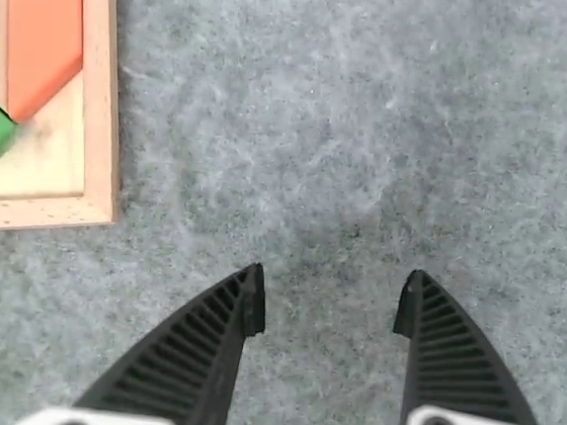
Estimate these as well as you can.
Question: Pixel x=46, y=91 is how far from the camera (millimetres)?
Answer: 161 millimetres

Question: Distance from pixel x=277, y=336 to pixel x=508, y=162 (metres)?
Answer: 0.116 metres

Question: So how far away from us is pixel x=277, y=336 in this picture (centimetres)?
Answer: 16.6 centimetres

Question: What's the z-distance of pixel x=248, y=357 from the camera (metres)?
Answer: 0.164 metres

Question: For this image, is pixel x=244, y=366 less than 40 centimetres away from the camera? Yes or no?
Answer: yes

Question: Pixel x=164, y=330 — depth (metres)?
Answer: 0.099 metres

